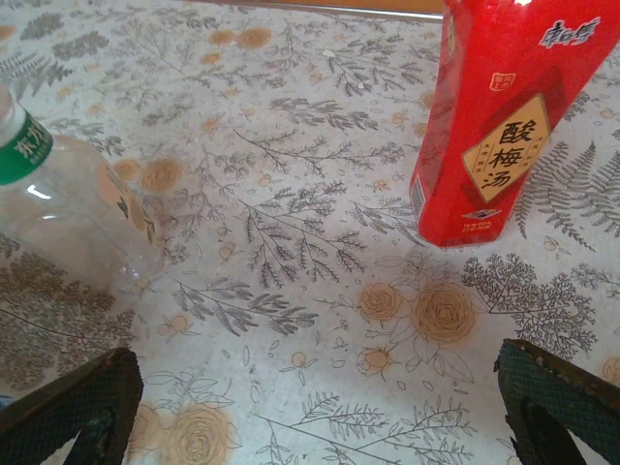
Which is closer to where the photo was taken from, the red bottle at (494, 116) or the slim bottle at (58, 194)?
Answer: The red bottle
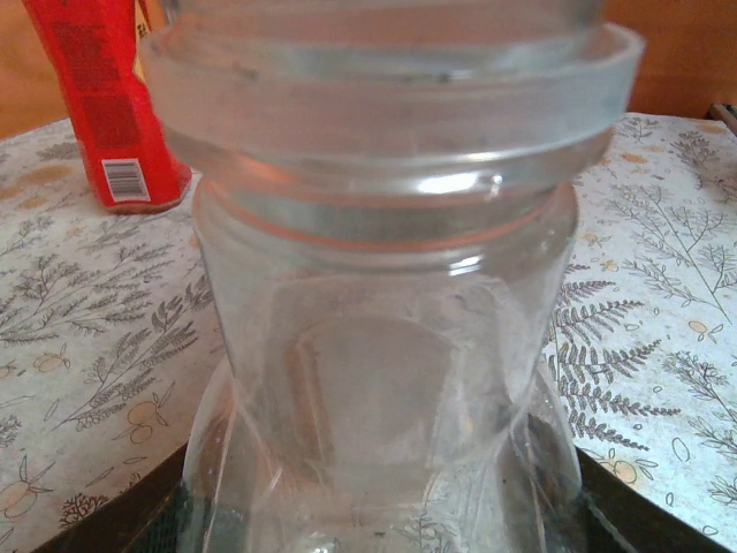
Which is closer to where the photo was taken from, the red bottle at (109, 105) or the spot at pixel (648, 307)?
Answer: The spot at pixel (648, 307)
